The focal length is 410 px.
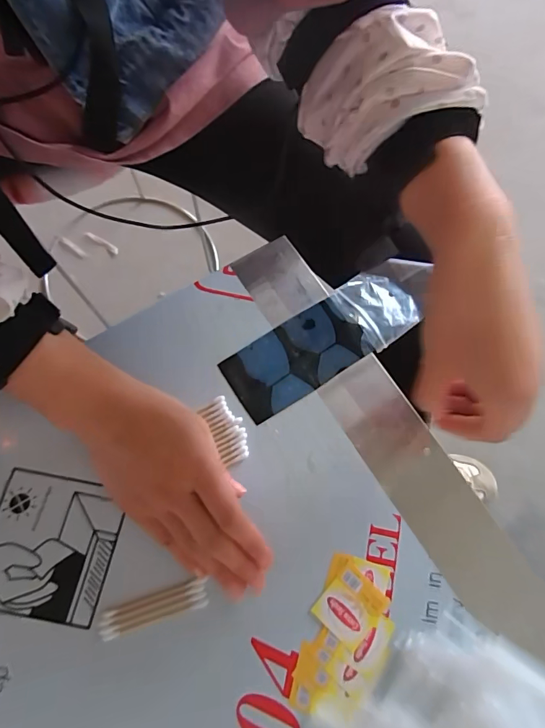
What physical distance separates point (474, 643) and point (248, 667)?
0.153 meters

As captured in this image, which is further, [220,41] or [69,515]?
[220,41]

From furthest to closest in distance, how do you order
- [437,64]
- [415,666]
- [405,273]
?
[405,273] > [415,666] > [437,64]

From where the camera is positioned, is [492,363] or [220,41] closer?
[492,363]

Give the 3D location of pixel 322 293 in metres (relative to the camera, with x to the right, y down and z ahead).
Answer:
(0.044, -0.062, 0.362)

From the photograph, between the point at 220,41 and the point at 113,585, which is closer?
the point at 113,585

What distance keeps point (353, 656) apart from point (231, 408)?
19.1 cm

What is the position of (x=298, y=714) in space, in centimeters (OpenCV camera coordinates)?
(1.7, 23.0, 27.1)

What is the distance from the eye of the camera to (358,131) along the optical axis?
9.62 inches

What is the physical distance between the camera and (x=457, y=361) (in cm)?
24.2

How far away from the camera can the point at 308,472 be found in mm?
317

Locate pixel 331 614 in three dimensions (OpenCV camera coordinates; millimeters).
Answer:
(41, 175, 288)

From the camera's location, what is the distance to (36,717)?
0.263m

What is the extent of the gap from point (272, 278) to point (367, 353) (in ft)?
0.343

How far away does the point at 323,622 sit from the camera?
28.7 centimetres

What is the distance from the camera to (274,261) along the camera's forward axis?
367 mm

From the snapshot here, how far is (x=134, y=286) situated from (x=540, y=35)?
163.4 centimetres

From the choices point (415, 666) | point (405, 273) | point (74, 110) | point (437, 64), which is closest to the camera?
point (437, 64)

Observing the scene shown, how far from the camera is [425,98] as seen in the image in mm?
223

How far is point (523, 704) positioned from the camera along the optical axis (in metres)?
0.263

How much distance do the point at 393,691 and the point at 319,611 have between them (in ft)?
0.215

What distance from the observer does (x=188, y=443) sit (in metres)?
0.279

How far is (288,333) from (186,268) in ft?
1.906
